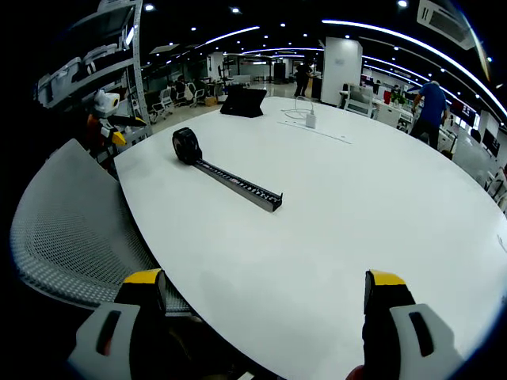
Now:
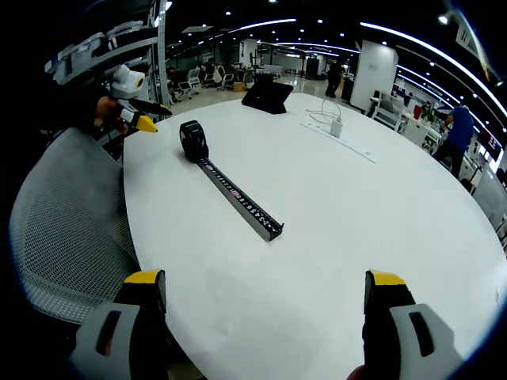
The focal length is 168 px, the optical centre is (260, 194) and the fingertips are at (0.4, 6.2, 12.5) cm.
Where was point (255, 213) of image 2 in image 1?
[255, 192]
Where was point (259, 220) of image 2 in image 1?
[260, 196]
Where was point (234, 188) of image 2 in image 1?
[232, 176]
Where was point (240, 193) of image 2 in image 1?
[238, 180]
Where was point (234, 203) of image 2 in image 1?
[235, 188]
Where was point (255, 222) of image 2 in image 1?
[256, 198]
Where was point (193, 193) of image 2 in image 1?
[193, 189]
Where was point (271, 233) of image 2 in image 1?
[274, 203]
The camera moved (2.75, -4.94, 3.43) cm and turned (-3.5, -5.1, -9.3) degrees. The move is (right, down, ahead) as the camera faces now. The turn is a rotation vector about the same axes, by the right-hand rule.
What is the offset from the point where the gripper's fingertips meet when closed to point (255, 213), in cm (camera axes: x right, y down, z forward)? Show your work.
In image 1: (255, 192)
Lens distortion: small
With the camera's turn undone = (255, 192) rotated by (3.5, 5.1, 9.3) degrees = (271, 182)
Parallax in y = 182 − 213 = -31 px
Pixels from centre = 182 − 194 = -12 px
Depth = (focal length × move down − pixels from centre × move ahead) ÷ parallax = (168 × (-4.94) − (-12) × 3.43) ÷ (-31) = (-829.92 − (-41.16)) ÷ (-31) = -788.76 ÷ (-31) = 25.4 cm
Right of the camera = (x − centre x) × depth ÷ focal length = (255 − 260) × 25.4 ÷ 168 = -0.8 cm
Down from the camera = (y − centre y) × depth ÷ focal length = (213 − 194) × 25.4 ÷ 168 = 2.9 cm
Offset = (right, down, depth) − fingertips = (-0.8, 2.9, 25.4) − (0.4, 6.2, 12.5) = (-1.2, -3.3, 12.9) cm
Is that point where the fingertips would close? no
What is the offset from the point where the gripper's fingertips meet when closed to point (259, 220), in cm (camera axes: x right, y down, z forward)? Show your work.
In image 1: (260, 196)
Lens distortion: small
With the camera's turn undone = (260, 196) rotated by (3.5, 5.1, 9.3) degrees = (275, 187)
Parallax in y = 187 − 220 = -33 px
Pixels from centre = 187 − 194 = -7 px
Depth = (focal length × move down − pixels from centre × move ahead) ÷ parallax = (168 × (-4.94) − (-7) × 3.43) ÷ (-33) = (-829.92 − (-24.01)) ÷ (-33) = -805.91 ÷ (-33) = 24.4 cm
Right of the camera = (x − centre x) × depth ÷ focal length = (259 − 260) × 24.4 ÷ 168 = -0.1 cm
Down from the camera = (y − centre y) × depth ÷ focal length = (220 − 194) × 24.4 ÷ 168 = 3.8 cm
Offset = (right, down, depth) − fingertips = (-0.1, 3.8, 24.4) − (0.4, 6.2, 12.5) = (-0.5, -2.4, 11.9) cm
Is that point where the fingertips would close? no
